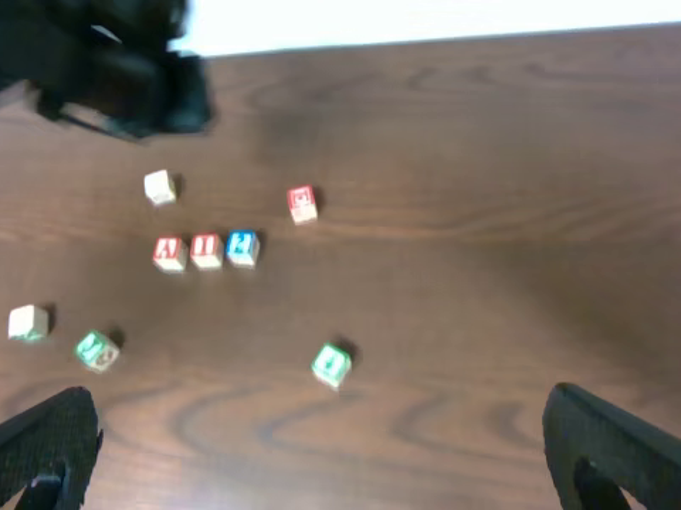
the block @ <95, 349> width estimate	1.7 inches
